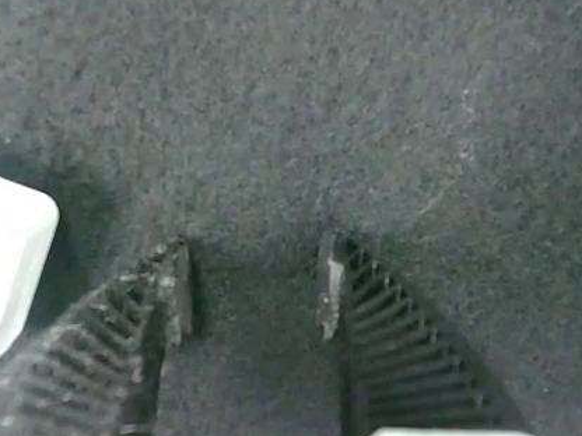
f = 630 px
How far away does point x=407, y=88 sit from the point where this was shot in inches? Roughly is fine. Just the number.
5
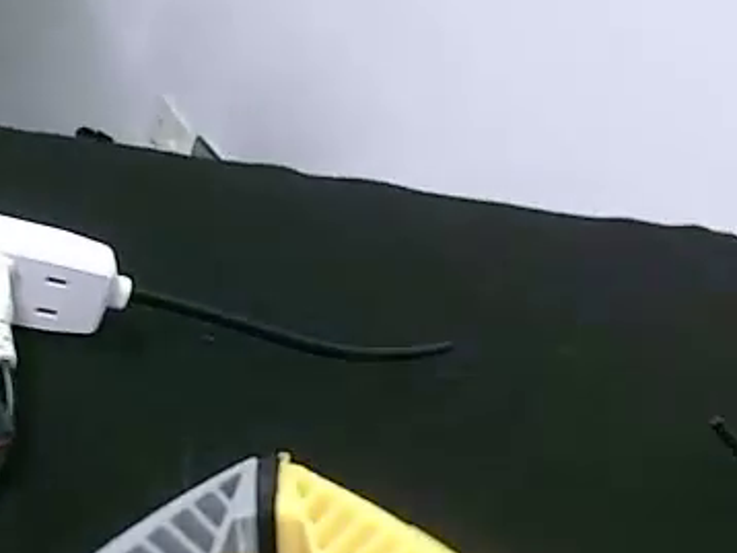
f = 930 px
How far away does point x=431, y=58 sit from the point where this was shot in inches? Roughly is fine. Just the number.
43
